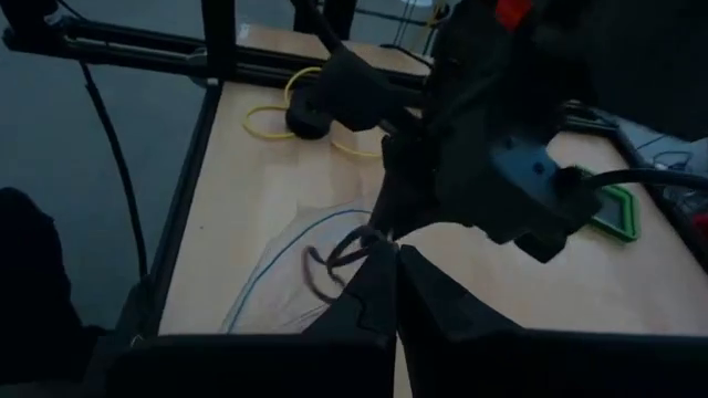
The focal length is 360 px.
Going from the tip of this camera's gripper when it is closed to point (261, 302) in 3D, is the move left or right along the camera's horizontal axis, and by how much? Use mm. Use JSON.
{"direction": "left", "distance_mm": 105}

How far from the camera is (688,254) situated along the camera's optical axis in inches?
21.43

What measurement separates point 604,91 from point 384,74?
0.53 meters

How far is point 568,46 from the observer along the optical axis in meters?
0.14

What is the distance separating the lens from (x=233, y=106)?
1.707 feet

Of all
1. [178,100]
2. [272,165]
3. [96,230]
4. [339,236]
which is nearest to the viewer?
[339,236]

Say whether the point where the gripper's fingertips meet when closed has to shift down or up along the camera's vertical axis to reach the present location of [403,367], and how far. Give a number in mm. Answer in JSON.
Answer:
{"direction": "down", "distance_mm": 144}

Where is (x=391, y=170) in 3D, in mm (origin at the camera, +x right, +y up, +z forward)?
(21, 18, 219)

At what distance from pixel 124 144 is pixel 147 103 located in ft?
0.80

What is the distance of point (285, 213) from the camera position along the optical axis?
0.43 metres

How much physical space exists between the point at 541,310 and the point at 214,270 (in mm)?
375

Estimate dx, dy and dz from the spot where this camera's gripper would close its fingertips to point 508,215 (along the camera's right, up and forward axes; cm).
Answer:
(5.9, 1.2, 5.5)

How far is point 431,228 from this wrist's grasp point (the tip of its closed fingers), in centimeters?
36.6

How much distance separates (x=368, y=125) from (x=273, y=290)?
0.23m

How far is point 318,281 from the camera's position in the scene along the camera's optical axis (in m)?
0.38

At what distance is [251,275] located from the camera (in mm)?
371

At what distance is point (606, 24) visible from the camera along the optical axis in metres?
0.11

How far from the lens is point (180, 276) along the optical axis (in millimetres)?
354

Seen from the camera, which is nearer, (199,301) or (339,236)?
(199,301)

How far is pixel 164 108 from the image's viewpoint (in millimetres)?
1470

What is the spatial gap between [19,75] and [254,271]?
1691 mm

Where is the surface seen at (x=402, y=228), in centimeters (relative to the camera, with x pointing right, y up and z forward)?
(3.1, -1.9, 24.3)

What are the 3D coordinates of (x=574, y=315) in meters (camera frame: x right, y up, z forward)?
(0.263, -0.139, 0.429)

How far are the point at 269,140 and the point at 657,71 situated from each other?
0.44 meters

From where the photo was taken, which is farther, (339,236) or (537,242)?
(339,236)

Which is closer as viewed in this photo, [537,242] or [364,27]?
[537,242]

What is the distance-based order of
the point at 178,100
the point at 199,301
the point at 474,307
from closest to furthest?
the point at 474,307
the point at 199,301
the point at 178,100
